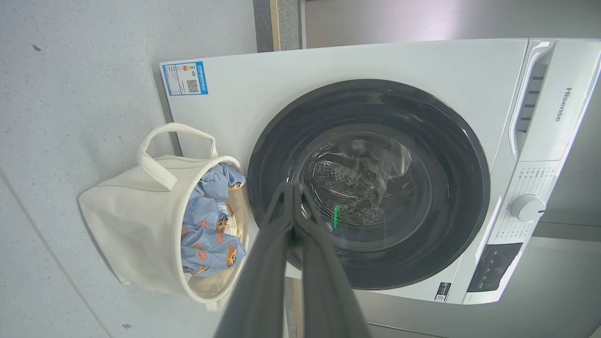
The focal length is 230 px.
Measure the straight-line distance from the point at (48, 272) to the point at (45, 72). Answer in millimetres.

About 330 millimetres.

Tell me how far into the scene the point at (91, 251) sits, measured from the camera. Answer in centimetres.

About 40.6 centimetres.

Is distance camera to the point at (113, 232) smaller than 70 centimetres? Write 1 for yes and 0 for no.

1

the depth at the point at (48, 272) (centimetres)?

About 36.5 centimetres.

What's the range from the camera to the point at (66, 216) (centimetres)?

About 36.0 centimetres.

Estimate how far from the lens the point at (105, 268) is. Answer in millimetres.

About 431 millimetres.

